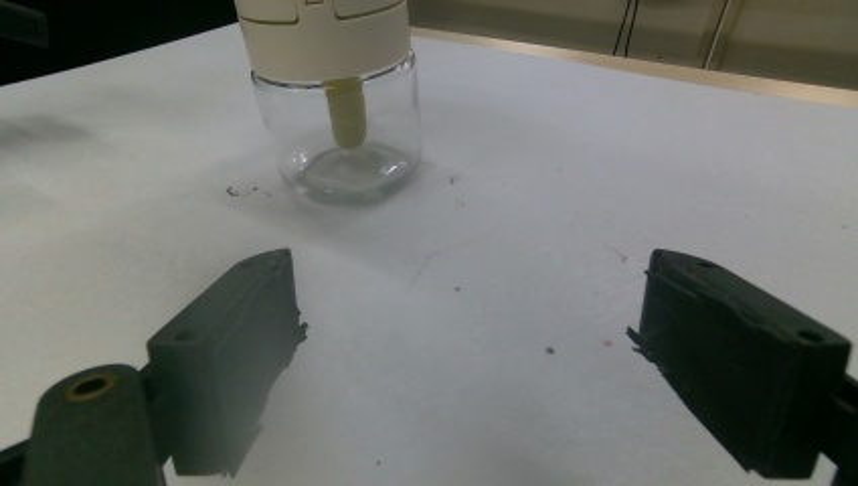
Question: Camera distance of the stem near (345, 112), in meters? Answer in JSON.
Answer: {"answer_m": 0.210}

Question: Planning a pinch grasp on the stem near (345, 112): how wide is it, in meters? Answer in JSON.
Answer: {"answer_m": 0.016}

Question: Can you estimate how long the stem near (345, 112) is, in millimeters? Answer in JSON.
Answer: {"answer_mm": 33}

